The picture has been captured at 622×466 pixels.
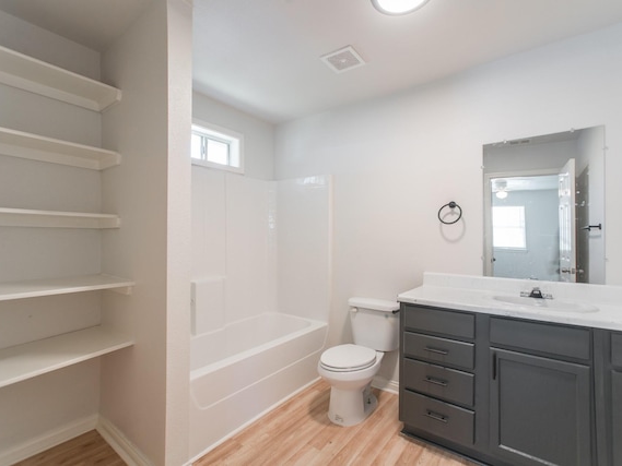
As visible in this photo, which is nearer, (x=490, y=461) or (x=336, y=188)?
(x=490, y=461)

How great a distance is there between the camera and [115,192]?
6.53ft

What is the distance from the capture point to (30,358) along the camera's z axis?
1.62 metres

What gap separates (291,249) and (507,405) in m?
2.17

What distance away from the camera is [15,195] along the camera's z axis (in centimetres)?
181

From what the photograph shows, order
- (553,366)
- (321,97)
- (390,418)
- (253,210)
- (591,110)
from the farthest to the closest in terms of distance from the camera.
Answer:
1. (253,210)
2. (321,97)
3. (390,418)
4. (591,110)
5. (553,366)

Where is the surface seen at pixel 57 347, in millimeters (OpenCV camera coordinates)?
(-1430, 649, 1762)

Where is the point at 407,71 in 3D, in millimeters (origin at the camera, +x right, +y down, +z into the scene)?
(717, -1200, 2215)

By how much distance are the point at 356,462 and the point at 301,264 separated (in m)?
1.73

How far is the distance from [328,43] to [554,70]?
1.46 meters

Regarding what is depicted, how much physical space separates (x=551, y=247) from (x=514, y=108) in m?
0.97

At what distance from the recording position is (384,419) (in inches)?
84.6

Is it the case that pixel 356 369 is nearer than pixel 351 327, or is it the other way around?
pixel 356 369

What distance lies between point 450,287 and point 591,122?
1.34 m

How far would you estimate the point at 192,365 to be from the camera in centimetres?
254

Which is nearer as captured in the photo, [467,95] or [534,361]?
[534,361]

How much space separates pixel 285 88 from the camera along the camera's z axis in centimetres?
253

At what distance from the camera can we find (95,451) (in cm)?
186

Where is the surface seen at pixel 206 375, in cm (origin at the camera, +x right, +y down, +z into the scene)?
(-64, 88, 188)

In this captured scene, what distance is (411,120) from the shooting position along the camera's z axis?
8.07 ft

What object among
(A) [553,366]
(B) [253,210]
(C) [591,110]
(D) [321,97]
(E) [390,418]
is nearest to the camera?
(A) [553,366]

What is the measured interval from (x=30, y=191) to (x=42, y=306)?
692 millimetres

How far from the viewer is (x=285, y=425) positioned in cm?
211
